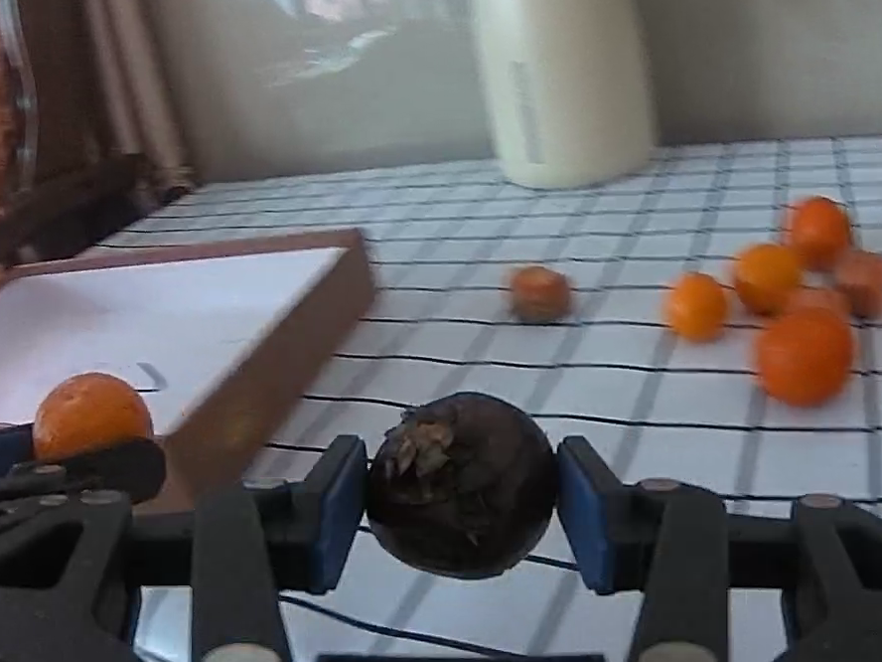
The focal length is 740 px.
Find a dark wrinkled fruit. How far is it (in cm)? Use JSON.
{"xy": [460, 493], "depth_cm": 12.0}
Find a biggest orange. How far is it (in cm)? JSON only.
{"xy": [90, 412], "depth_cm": 19.5}
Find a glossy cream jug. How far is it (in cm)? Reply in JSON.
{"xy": [565, 76], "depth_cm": 54.0}
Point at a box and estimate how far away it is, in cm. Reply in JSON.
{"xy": [201, 326], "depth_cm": 46.3}
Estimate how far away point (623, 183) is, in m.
0.569
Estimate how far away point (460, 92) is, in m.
0.736
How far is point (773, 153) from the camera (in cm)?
56.5
